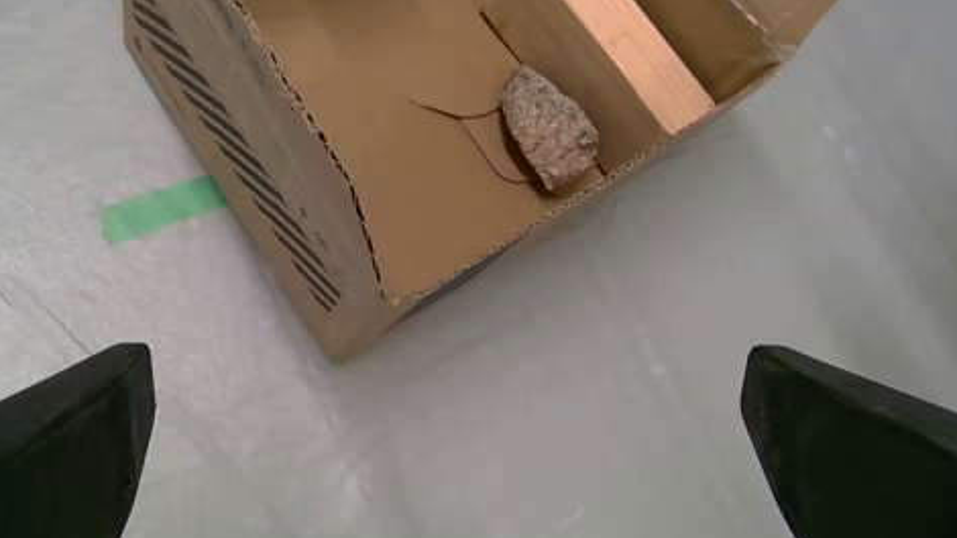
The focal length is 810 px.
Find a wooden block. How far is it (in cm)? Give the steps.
Pixel: (563, 11)
Opposite edges: (550, 80), (640, 10)
Apparent span = √((640 - 550)² + (80 - 10)²) = 114 px
Real span ≈ 5.9 cm
Depth = focal length · real span / apparent span = 810 · 5.9 / 114 = 41.9 cm
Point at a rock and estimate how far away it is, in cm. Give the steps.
Pixel: (552, 129)
Opposite edges: (513, 72), (581, 174)
Apparent span = √((581 - 513)² + (174 - 72)²) = 123 px
Real span ≈ 6.8 cm
Depth = focal length · real span / apparent span = 810 · 6.8 / 123 = 44.8 cm
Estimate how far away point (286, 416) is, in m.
0.374
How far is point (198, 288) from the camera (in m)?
0.384
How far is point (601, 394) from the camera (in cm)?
41.7
